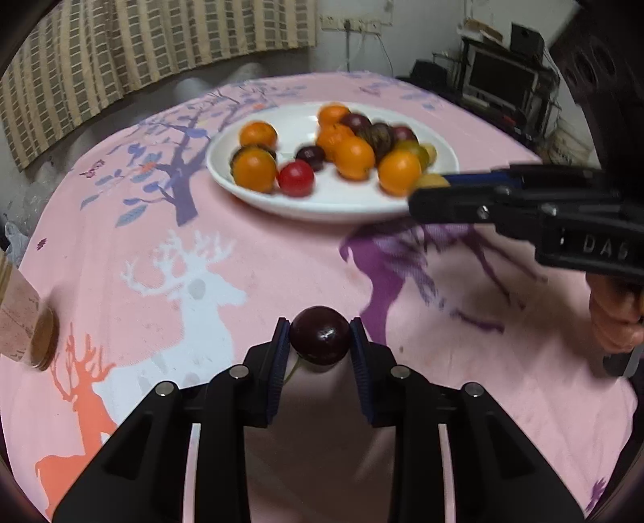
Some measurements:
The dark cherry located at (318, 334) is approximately 29 millimetres in width.
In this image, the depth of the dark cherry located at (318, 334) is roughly 107 millimetres.
